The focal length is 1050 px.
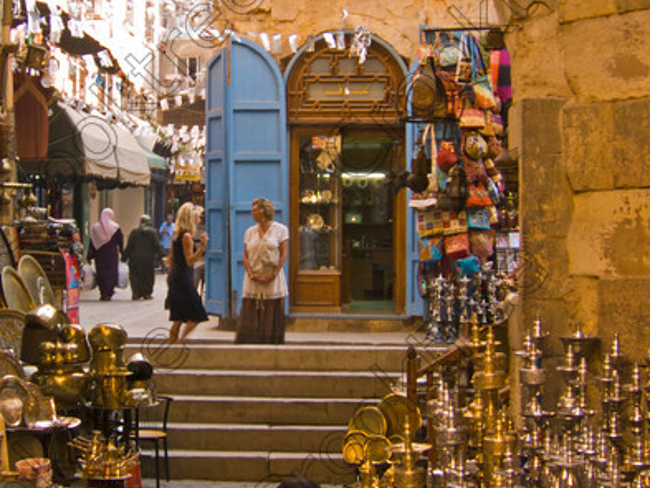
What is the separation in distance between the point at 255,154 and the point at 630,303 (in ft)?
24.2

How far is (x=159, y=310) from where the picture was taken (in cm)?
1419

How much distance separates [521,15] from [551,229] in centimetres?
90

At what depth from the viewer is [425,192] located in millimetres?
8409

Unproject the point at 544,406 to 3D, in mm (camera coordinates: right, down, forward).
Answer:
(895, 660, 4400)

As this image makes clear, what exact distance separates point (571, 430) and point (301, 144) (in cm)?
801

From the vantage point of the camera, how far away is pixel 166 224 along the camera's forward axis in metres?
26.2

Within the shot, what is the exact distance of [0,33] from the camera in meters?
9.19

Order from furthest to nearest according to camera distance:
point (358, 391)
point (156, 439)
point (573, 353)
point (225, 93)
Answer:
point (225, 93), point (358, 391), point (156, 439), point (573, 353)

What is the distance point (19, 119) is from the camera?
950 cm

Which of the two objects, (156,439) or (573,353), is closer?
(573,353)

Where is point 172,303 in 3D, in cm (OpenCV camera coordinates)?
(-137, 53, 938)

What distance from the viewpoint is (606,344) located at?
4319 mm

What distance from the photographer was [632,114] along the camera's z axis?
13.8ft

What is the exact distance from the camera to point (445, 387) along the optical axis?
15.6ft

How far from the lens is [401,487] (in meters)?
3.70

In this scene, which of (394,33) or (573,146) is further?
(394,33)

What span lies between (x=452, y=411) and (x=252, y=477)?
14.0 feet

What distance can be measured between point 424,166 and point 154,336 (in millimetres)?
3239

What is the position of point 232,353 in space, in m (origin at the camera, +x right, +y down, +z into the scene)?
(-0.79, 0.92, 8.91)

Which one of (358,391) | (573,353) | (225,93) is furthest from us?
(225,93)

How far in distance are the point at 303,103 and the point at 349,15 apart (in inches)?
43.8

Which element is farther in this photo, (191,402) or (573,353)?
(191,402)
